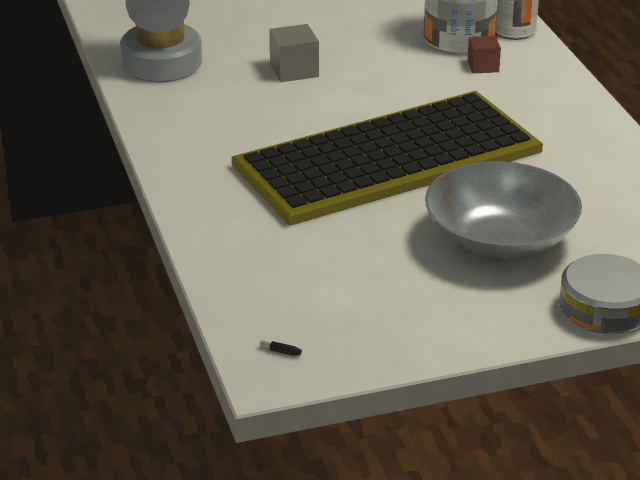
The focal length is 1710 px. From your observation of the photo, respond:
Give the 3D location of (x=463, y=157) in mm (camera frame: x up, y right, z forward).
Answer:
(85, 148, 1767)

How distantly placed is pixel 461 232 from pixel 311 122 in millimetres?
268

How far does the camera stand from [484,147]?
178.2 centimetres

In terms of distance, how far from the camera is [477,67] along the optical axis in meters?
1.95

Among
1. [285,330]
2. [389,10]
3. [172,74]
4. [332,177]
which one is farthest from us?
[389,10]

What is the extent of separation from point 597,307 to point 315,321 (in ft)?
0.83

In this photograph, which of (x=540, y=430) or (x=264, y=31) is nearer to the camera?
(x=264, y=31)

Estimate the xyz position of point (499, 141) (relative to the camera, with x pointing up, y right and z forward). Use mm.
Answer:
(103, 188, 1792)

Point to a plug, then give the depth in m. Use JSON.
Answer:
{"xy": [281, 348], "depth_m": 1.512}

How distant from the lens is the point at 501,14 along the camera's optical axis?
2007 millimetres

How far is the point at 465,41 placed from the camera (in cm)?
197.4

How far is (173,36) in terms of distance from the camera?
192.7cm

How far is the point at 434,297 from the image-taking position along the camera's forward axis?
5.211 ft

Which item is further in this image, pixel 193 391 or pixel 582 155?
pixel 193 391

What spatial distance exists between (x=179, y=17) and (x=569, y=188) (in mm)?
501

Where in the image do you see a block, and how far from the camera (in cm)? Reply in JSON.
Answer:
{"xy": [294, 52], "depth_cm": 191.9}

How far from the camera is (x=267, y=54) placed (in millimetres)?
1991

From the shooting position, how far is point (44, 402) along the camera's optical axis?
2954 millimetres

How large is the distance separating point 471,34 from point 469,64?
35 millimetres
